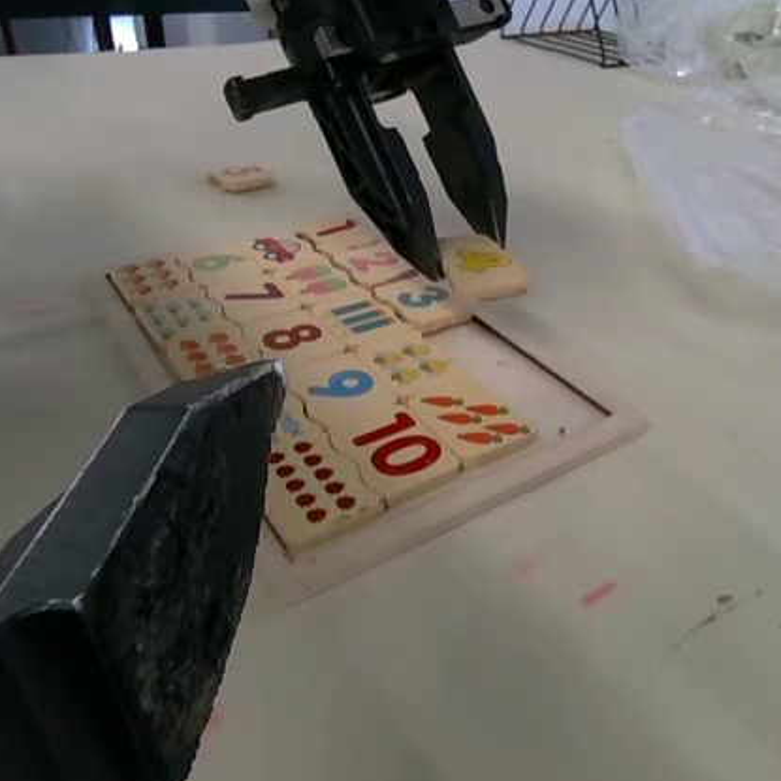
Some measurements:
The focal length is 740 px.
> I'd like to know the distance between the tile @ (x=480, y=271) and the wooden puzzle board @ (x=576, y=418).
A: 2.3 inches B: 4.5 inches C: 8.7 inches
A
> How wide do my fingers need to spread to hold the tile @ (x=480, y=271)?
A: 1.8 inches B: 1.0 inches
B
